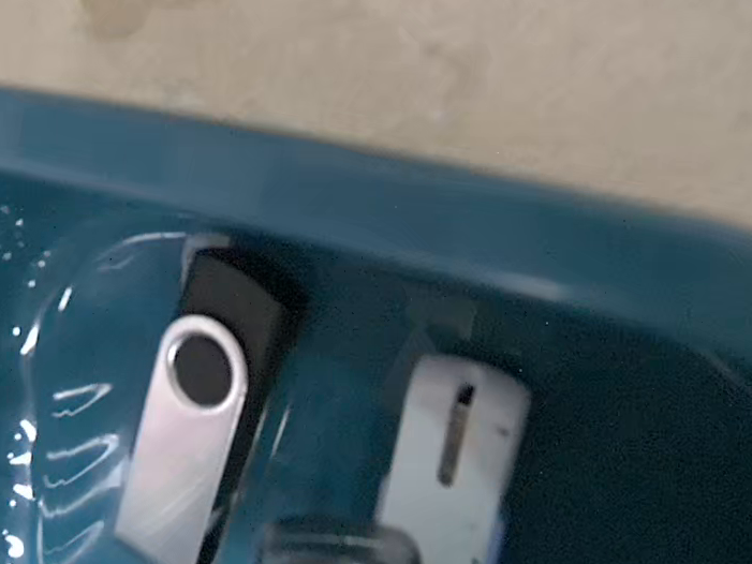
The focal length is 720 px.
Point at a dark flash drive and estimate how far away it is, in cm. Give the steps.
Location: (229, 332)
Edge pixels: (148, 562), (251, 264)
Size in pixels = √((251 − 148)² + (562 − 264)²) = 315 px
True size ≈ 5.0 cm
Depth = focal length × true size / size in pixels = 720 × 5.0 / 315 = 11.4 cm
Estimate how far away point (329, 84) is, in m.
0.110
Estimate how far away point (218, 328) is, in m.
0.110
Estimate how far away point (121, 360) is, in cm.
13.1
